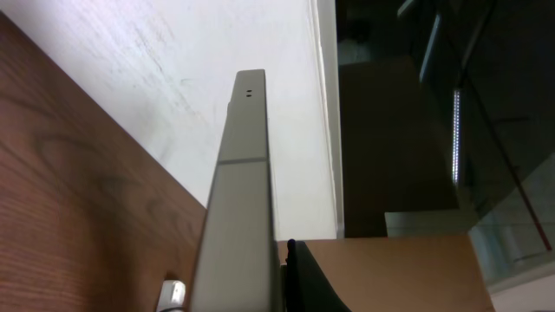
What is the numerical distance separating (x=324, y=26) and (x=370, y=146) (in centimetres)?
75.9

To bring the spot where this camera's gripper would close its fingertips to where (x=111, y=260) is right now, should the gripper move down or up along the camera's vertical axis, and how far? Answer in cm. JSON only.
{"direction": "down", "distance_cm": 13.7}

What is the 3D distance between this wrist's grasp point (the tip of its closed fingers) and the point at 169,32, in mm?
332

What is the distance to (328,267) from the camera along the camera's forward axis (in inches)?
2.91

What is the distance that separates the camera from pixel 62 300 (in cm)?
37.4

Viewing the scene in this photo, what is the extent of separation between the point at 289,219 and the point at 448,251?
501 millimetres

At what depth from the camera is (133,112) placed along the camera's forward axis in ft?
1.533

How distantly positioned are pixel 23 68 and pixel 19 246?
21.5 cm

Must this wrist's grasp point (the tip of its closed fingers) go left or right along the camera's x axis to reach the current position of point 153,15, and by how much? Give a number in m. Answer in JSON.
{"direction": "left", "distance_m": 0.143}

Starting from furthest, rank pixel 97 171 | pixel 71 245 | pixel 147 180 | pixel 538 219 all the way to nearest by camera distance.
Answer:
pixel 538 219
pixel 147 180
pixel 97 171
pixel 71 245

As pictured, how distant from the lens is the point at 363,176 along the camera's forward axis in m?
1.020

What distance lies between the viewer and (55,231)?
369 mm

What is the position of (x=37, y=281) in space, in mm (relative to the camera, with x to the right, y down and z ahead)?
(-298, 154, 344)

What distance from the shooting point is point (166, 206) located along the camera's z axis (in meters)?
0.621

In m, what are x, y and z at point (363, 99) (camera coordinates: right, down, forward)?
(0.308, -0.210, 1.033)

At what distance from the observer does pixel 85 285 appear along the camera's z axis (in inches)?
16.04

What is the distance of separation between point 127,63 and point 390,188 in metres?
0.910

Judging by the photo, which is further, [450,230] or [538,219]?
[538,219]

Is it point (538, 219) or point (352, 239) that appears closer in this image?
point (352, 239)

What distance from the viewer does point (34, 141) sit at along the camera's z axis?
0.349 meters

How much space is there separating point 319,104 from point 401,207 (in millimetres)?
708

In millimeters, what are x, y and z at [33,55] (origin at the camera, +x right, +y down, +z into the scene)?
(-313, -129, 355)

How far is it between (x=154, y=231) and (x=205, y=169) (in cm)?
16.4

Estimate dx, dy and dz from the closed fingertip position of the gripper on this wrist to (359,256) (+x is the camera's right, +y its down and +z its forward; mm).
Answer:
(259, 292, 814)

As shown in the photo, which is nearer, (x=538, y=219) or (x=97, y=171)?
(x=97, y=171)

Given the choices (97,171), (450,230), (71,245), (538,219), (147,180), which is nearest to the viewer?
(71,245)

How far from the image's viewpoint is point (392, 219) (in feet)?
3.204
